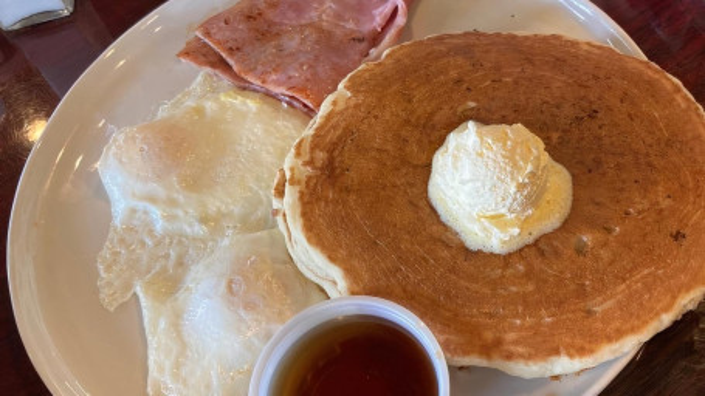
* **depth of the ham slice at (228, 73) (inches):** 16.9
* **distance camera to the fried egg at (191, 180) (inches):** 15.6
